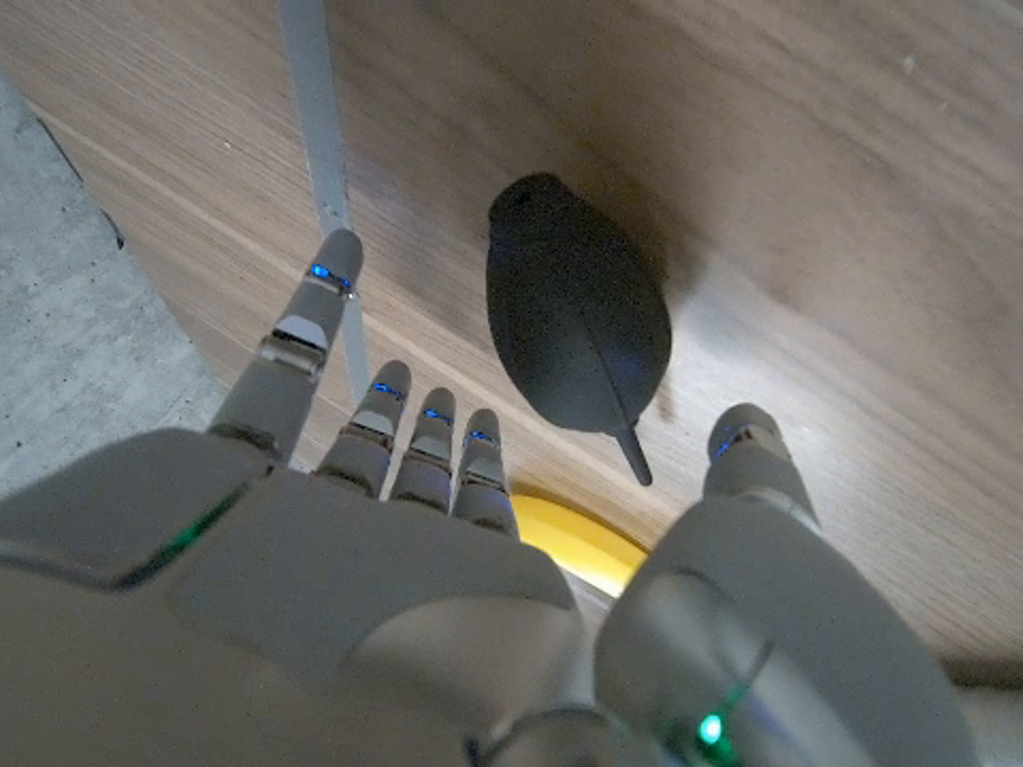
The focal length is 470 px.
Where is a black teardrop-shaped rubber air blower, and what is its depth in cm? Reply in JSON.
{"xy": [574, 327], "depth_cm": 12.4}
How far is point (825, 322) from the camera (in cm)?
13.8
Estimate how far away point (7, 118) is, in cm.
27.9
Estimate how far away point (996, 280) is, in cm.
11.0
